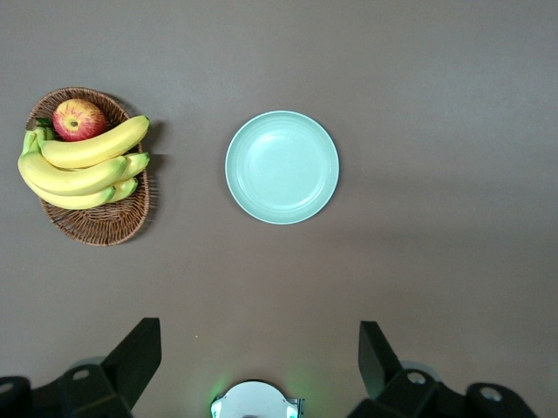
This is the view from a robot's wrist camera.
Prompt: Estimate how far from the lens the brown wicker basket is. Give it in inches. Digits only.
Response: 25.0

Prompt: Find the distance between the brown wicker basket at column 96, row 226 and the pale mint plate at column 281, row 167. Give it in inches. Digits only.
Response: 14.5

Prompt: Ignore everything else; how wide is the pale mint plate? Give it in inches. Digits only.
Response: 7.9

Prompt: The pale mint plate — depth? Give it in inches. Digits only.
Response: 24.0

